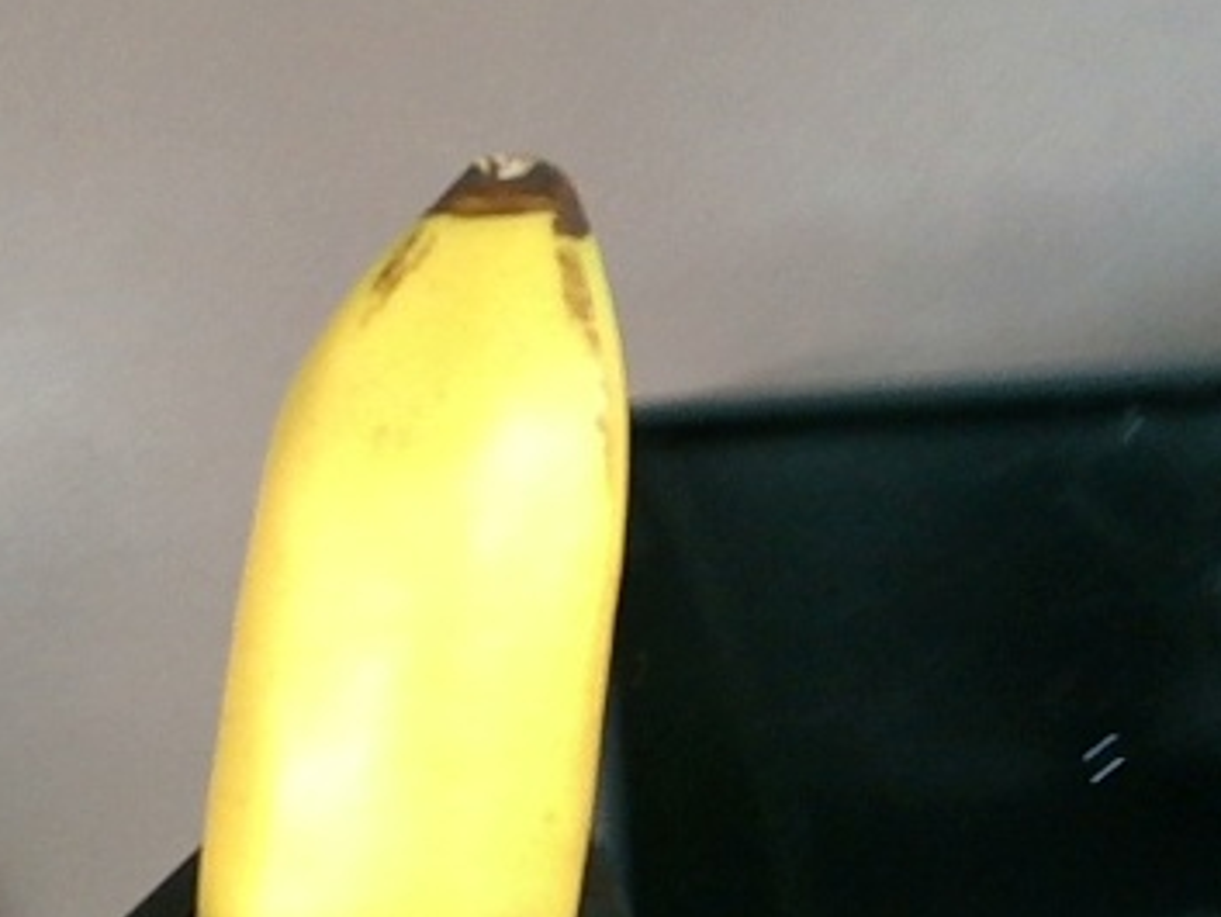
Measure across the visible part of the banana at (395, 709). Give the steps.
Physical span: about 3.5 cm
Endpoints: (227, 690), (598, 732)
Span in the image = sqrt((598 - 227)^2 + (732 - 690)^2) = 373 px
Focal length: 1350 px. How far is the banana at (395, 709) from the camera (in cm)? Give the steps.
Distance from the camera = focal length * physical span / span in the image = 1350 * 3.5 / 373 = 12.7 cm
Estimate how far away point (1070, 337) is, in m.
0.392
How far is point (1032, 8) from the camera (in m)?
0.386
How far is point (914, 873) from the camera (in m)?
0.402
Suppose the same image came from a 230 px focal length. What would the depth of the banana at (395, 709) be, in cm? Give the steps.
Distance from the camera = focal length * physical span / span in the image = 230 * 3.5 / 373 = 2.2 cm
